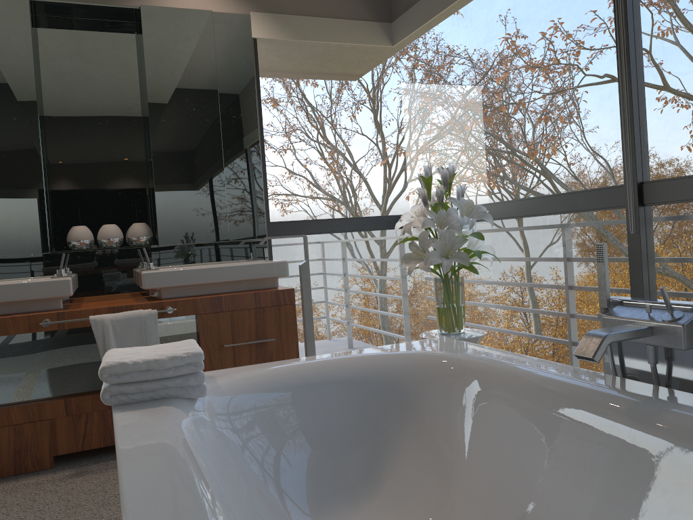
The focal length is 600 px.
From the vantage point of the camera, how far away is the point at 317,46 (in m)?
9.55

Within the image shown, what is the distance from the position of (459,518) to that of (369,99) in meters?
23.9

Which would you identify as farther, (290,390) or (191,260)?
(191,260)

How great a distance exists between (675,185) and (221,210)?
2.31 m

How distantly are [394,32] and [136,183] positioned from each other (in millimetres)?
1889

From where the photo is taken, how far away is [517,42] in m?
4.94

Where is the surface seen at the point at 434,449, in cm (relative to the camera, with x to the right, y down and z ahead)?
(30, 66, 202)

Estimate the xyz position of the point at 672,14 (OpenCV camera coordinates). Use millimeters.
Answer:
(8078, -5933, 14877)

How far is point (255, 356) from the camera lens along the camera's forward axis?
10.1ft

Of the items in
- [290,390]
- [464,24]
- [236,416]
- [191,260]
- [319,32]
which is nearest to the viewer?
[236,416]

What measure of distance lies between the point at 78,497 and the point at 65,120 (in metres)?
2.04

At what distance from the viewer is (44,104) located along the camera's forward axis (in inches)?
131

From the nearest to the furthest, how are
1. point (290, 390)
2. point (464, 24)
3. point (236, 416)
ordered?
point (236, 416) < point (290, 390) < point (464, 24)

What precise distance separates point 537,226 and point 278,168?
2.86 m

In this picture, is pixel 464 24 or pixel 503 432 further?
pixel 464 24

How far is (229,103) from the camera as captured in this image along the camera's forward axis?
351cm

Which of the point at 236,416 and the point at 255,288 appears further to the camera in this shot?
the point at 255,288

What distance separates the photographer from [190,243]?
11.2ft

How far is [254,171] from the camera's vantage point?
140 inches

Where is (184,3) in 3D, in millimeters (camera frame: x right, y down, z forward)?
(-924, -1426, 3421)

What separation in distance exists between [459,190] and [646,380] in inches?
50.3

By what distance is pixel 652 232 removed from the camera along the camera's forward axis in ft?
17.2

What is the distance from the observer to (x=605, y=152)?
4.15 meters
